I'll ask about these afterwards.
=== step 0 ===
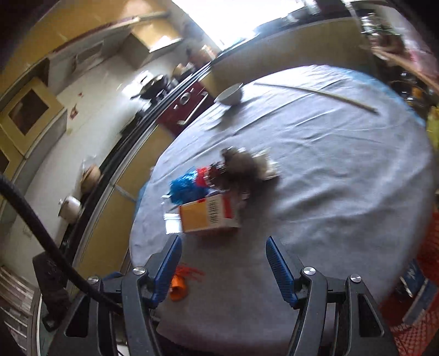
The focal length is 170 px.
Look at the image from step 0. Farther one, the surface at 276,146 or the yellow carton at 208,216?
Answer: surface at 276,146
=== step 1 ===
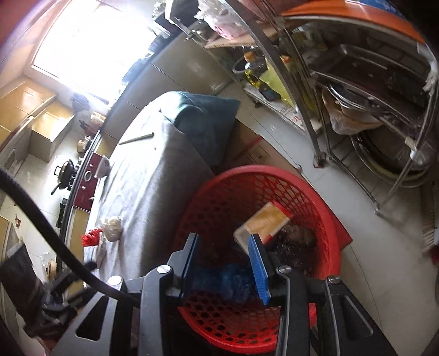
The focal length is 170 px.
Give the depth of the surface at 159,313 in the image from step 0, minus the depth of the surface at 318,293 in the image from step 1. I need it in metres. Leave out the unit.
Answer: 0.18
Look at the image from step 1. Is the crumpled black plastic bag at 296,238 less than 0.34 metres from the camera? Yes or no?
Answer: yes
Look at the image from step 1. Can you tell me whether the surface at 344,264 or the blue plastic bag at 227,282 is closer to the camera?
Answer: blue plastic bag at 227,282
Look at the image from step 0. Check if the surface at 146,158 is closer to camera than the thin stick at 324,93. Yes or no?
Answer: no
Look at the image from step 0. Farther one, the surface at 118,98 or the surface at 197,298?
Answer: surface at 118,98
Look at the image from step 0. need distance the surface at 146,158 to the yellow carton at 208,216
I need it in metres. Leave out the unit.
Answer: 0.67
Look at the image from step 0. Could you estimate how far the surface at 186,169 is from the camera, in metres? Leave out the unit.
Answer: 0.49
